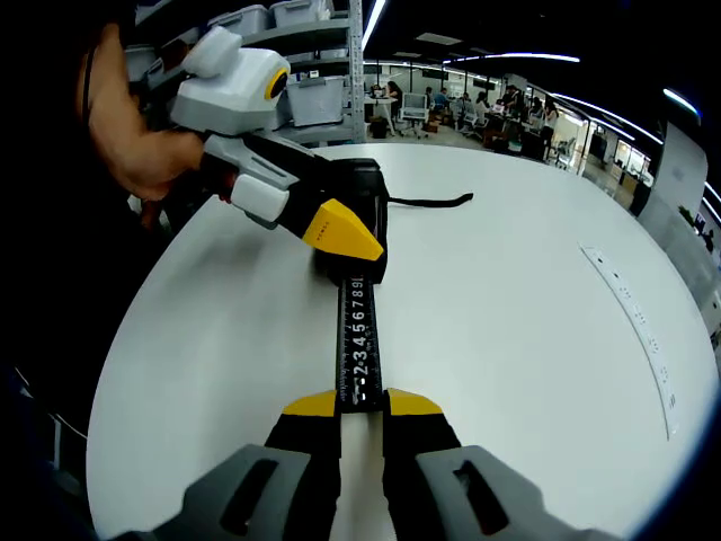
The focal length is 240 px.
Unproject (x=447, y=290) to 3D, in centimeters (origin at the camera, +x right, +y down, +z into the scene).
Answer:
(6.7, 0.9, 18.2)

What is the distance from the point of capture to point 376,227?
160mm

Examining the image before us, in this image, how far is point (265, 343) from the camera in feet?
0.50

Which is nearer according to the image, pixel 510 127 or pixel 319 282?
pixel 319 282

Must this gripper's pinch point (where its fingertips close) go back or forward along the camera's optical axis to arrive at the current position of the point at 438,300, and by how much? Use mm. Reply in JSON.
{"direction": "forward", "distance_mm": 49}

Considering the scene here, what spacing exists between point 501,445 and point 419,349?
8.4cm

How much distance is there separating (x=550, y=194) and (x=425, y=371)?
0.46 m

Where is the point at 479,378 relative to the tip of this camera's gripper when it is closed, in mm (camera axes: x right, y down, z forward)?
(69, 1, 3)

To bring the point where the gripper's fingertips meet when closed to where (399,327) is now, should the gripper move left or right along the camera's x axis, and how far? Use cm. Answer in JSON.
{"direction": "right", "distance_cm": 2.0}

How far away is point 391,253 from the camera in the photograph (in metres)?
0.22

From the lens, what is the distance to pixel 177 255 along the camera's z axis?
0.23 m

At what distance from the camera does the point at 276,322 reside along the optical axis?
0.16 meters

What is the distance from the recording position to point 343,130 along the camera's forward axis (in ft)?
2.87

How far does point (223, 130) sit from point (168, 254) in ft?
0.73

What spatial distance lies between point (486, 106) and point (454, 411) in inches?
209.66

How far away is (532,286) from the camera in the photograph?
180mm

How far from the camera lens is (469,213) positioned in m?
0.27

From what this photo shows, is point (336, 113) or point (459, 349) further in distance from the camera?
point (336, 113)

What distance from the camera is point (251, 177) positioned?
120 mm

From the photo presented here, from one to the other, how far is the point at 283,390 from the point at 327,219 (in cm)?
10.7

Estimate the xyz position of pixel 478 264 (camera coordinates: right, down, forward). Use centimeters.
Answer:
(10.6, -1.3, 20.3)

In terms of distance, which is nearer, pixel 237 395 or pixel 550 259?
pixel 237 395

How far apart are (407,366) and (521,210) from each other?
0.968 ft

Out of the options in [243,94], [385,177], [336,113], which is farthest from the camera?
[336,113]

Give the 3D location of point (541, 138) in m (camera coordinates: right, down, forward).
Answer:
(3.397, -2.691, 3.017)

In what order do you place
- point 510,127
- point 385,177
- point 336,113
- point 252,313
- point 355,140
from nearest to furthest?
point 252,313 < point 385,177 < point 355,140 < point 336,113 < point 510,127

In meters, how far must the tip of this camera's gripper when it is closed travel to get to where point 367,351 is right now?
0.02
